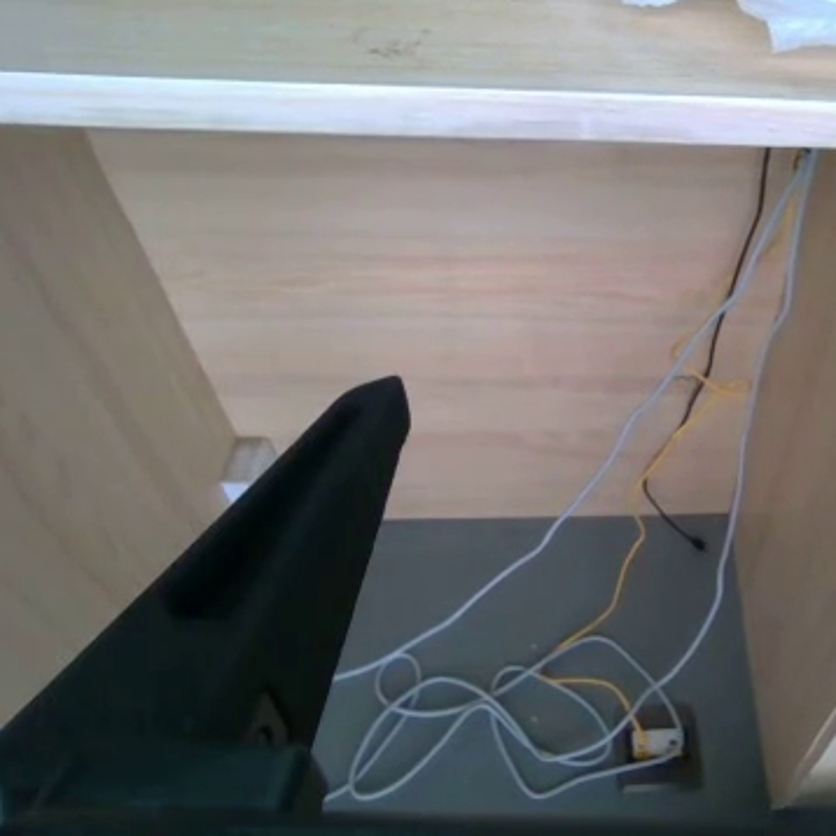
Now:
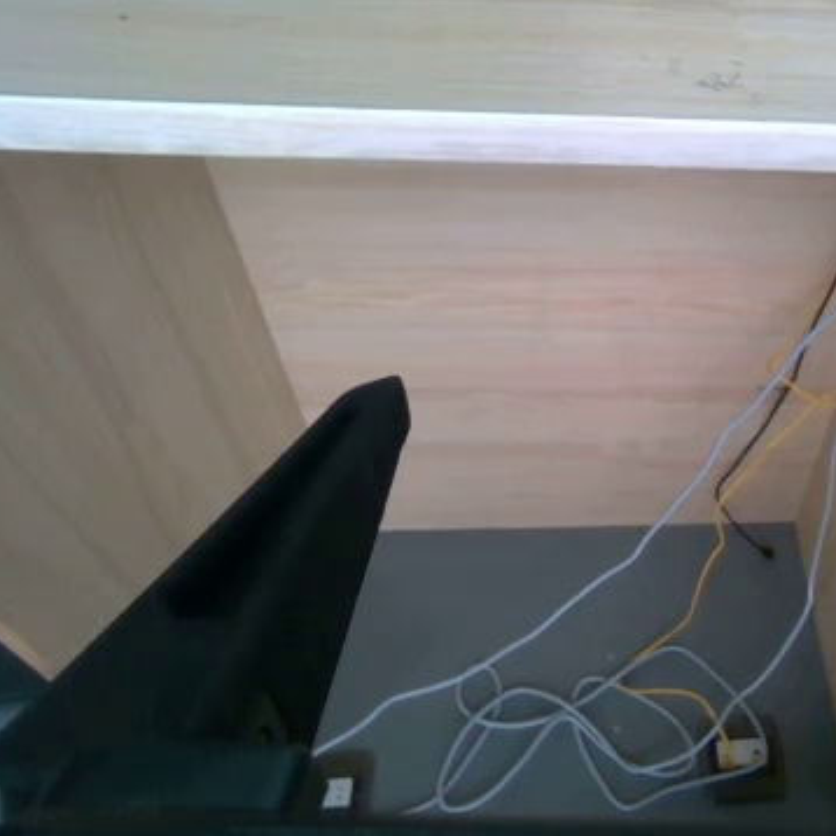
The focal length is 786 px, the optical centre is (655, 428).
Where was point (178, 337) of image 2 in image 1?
[56, 320]
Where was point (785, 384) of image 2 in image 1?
[690, 373]
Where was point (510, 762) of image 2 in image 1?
[424, 750]
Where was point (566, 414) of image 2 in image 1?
[483, 403]
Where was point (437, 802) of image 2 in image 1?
[348, 790]
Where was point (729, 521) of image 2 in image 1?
[657, 513]
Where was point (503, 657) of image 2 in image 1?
[417, 644]
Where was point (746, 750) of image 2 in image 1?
[661, 740]
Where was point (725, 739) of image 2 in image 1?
[638, 728]
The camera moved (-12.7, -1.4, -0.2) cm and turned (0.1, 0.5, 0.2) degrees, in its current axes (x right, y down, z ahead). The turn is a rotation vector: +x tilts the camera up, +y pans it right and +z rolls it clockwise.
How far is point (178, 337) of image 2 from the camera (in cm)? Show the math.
Match in image 1: (56, 320)
Lens distortion: small
With the camera's turn undone = (56, 320) rotated by (-0.1, -0.5, -0.2) degrees = (45, 323)
Parallax in x = 45 − 178 = -133 px
Pixels from centre = 45 − 655 = -610 px
Depth = (focal length × move right − pixels from centre × move ahead) ÷ parallax = (786 × (-12.7) − (-610) × (-0.2)) ÷ (-133) = (-9982.2 − 122) ÷ (-133) = -10104.2 ÷ (-133) = 76.0 cm
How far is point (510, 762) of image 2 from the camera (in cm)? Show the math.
Match in image 1: (424, 750)
Lens distortion: small
With the camera's turn undone = (424, 750) rotated by (-0.1, -0.5, -0.2) degrees = (417, 753)
Parallax in x = 417 − 510 = -93 px
Pixels from centre = 417 − 655 = -238 px
Depth = (focal length × move right − pixels from centre × move ahead) ÷ parallax = (786 × (-12.7) − (-238) × (-0.2)) ÷ (-93) = (-9982.2 − 47.6) ÷ (-93) = -10029.8 ÷ (-93) = 107.8 cm
